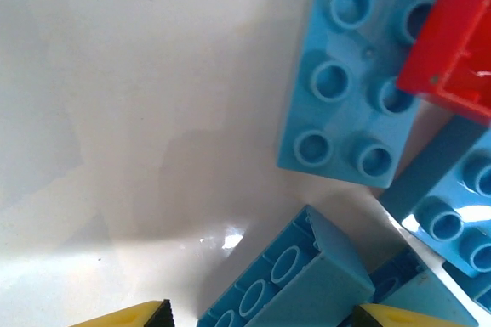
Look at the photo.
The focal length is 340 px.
**Seen in this image, does the red brick seen at (x=477, y=48) lie left or right of the gripper?**
right

**Can you tell me if the red brick seen at (x=477, y=48) is right or left of the square blue brick seen at (x=345, y=91) in this shot?**
right

**In the image, to move the square blue brick seen at (x=345, y=91) to the light blue brick seen at (x=282, y=320), is the direction down or up?**
down

**Destination is the red brick seen at (x=477, y=48). Moving the light blue brick seen at (x=282, y=320) there: closer to the camera or farther from the camera?**
closer

**To reach the red brick seen at (x=477, y=48), which vertical direction in the picture must the light blue brick seen at (x=282, y=320) travel?**
up

**Which direction, right or left, gets the light blue brick seen at (x=282, y=320) over to the red brick seen at (x=477, y=48)?**
right

